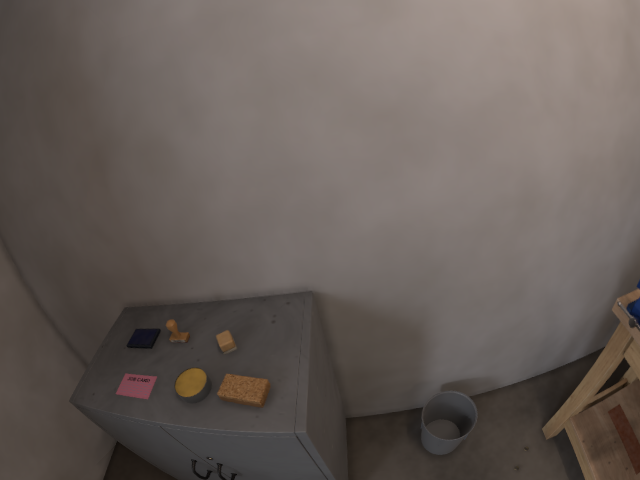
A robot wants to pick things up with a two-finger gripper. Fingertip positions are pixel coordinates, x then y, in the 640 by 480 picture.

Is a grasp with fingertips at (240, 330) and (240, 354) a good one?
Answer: No

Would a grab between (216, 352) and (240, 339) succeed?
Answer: Yes

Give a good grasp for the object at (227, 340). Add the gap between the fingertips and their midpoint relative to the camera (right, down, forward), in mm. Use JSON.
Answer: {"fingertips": [[218, 349], [237, 340]], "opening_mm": 60, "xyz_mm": [-245, 280, 737]}

